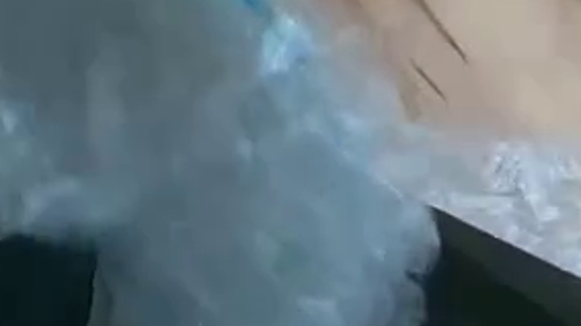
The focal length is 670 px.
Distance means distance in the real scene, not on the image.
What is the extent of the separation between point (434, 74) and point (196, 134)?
102 mm

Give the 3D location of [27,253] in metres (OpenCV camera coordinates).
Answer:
(-0.031, 0.011, 0.077)

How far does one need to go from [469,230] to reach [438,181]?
9.5cm

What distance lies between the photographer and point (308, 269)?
0.11 metres

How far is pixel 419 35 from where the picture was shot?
189 mm

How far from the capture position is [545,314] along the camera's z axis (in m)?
0.07

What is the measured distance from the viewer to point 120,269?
104 millimetres

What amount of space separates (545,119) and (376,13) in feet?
0.18

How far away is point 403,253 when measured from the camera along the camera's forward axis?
9.9 cm

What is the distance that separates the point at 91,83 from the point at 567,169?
0.14 metres

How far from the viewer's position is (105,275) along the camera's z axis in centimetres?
10.3

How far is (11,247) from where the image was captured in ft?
0.26

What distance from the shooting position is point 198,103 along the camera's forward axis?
0.347ft

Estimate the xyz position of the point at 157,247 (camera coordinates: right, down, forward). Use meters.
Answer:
(-0.021, 0.013, 0.104)

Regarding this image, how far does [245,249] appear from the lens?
0.10 m

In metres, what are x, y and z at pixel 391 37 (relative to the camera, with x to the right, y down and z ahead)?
(0.026, -0.034, 0.186)
